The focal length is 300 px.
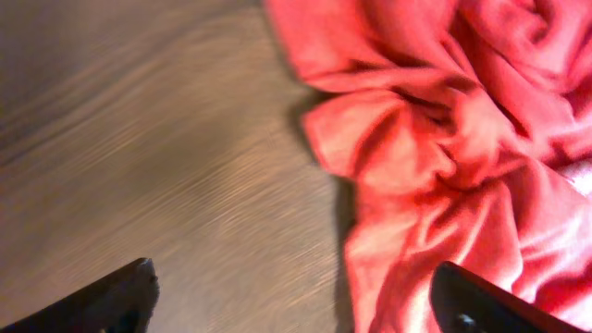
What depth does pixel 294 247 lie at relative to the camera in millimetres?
209

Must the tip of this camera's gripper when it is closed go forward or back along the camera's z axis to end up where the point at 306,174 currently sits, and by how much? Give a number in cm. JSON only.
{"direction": "forward", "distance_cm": 11.0}

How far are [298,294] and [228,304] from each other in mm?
50

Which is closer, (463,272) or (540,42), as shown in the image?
(463,272)

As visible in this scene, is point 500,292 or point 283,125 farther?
point 283,125

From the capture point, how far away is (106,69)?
197 mm

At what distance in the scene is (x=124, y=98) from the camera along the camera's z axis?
199mm

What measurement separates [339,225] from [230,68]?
0.129 m

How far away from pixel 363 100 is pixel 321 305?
0.480 feet

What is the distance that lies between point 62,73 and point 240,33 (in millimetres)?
121

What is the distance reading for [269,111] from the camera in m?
0.201

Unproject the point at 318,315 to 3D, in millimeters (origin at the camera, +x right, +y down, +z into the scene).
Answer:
(18, 107, 213)

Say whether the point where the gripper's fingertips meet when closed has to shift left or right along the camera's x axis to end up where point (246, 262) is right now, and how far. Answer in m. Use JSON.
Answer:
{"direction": "left", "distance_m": 0.032}

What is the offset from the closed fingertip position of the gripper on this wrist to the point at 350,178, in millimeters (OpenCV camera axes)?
(39, -26, 111)

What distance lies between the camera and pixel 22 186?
202 mm

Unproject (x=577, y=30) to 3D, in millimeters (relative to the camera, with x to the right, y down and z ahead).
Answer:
(190, -90, 199)

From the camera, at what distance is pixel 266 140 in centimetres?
20.3

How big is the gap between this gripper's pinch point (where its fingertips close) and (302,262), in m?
0.120

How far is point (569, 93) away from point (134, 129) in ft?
0.973

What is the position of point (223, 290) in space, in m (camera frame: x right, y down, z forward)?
(-0.049, 0.088, 0.210)

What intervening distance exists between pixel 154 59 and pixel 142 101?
2.9 centimetres

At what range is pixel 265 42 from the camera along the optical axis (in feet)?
0.648

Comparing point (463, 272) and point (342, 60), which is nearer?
point (463, 272)

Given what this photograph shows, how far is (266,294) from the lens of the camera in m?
0.211

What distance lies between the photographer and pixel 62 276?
0.681ft
